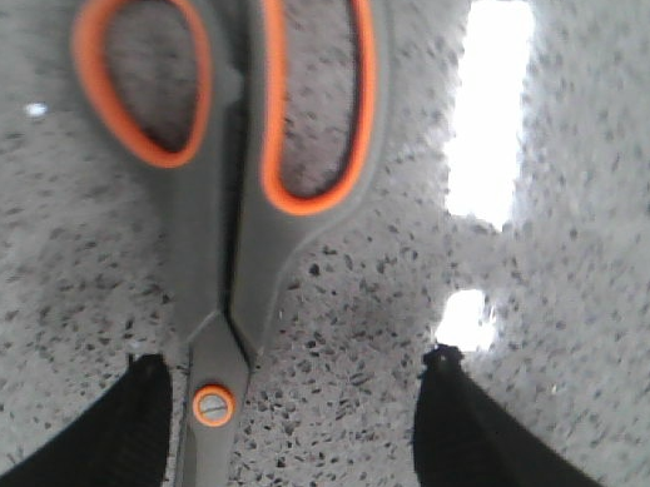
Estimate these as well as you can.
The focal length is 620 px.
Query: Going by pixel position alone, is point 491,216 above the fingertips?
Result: Yes.
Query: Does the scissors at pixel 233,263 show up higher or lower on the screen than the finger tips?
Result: Higher.
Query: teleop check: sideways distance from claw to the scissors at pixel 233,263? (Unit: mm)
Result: 15 millimetres left.
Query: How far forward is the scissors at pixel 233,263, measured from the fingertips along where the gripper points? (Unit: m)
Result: 0.043 metres.
